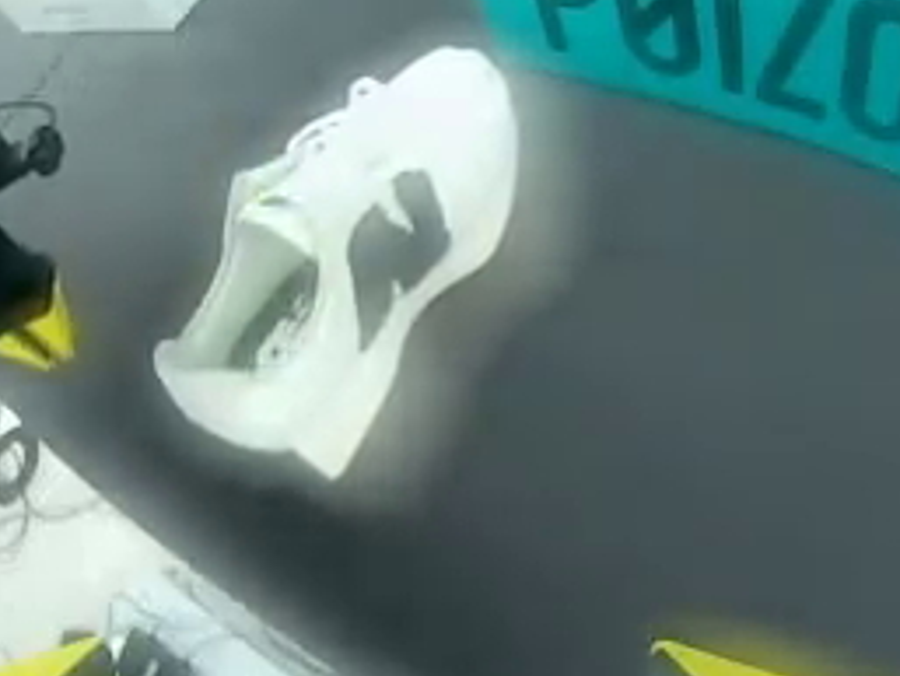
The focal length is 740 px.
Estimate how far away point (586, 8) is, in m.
0.392
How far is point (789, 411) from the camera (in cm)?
33.3
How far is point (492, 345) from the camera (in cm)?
41.1
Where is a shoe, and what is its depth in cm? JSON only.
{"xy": [386, 201], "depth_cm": 37.6}
